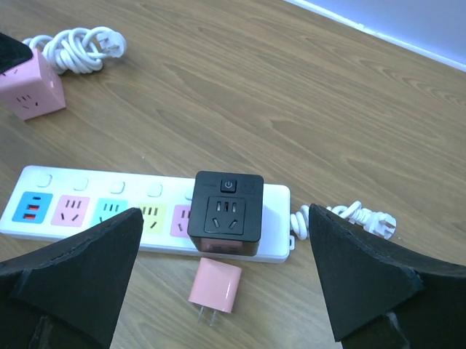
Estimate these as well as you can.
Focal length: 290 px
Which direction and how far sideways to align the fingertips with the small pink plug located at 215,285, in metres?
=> 0.012 metres left
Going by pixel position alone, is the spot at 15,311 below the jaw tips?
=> yes
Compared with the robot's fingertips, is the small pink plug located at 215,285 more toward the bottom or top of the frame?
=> bottom
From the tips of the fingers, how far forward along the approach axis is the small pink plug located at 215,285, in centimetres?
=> 1.3 centimetres
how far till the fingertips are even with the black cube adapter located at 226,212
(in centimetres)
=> 4.7 centimetres
